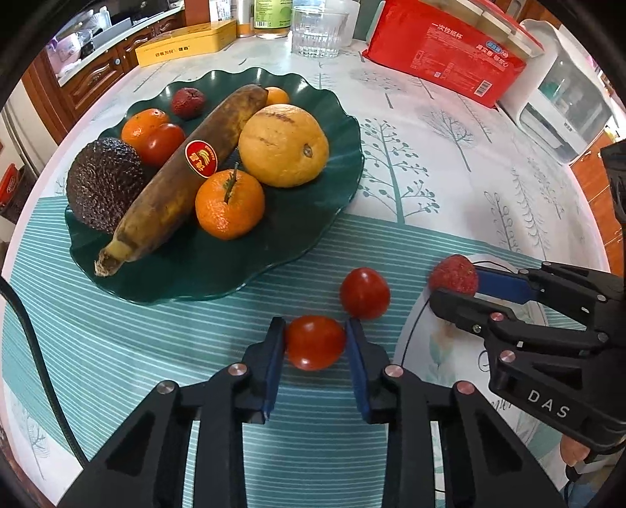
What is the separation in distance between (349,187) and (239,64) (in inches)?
11.12

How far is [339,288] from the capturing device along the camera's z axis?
0.462ft

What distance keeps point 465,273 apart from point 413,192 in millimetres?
83

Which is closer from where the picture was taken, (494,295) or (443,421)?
(443,421)

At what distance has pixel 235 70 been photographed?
0.746ft

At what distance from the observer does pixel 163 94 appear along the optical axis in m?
0.168

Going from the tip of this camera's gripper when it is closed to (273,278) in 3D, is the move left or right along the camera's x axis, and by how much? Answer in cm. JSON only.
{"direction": "left", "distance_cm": 2.2}

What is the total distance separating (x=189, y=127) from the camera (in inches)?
6.68

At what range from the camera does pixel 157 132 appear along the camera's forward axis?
13.1cm

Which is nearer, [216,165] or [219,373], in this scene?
[219,373]

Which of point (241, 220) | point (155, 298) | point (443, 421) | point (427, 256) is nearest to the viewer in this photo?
point (443, 421)

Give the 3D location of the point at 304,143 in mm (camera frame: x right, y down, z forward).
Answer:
(-4, -67, 121)

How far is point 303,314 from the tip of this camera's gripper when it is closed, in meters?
0.009

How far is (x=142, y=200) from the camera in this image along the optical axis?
0.096 m

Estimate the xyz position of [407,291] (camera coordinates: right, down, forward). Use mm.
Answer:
(61, 17, 145)

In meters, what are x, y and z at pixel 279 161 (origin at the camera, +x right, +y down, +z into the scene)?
(-0.017, -0.056, 0.121)

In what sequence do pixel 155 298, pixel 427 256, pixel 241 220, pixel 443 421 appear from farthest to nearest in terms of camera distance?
pixel 427 256
pixel 241 220
pixel 155 298
pixel 443 421

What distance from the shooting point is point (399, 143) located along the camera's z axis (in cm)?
19.7

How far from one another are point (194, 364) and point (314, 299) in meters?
0.079

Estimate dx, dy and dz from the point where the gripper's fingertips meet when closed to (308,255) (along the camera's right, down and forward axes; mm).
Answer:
(-2, -41, 15)

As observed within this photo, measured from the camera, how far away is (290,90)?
0.599 ft

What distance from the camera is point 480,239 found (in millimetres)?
170

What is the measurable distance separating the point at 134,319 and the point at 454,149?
1.079 ft

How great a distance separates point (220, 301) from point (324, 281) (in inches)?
2.44

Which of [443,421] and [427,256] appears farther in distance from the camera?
[427,256]

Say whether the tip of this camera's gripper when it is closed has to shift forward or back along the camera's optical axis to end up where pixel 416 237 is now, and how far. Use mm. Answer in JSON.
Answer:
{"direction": "forward", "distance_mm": 30}

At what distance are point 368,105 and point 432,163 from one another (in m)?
0.097
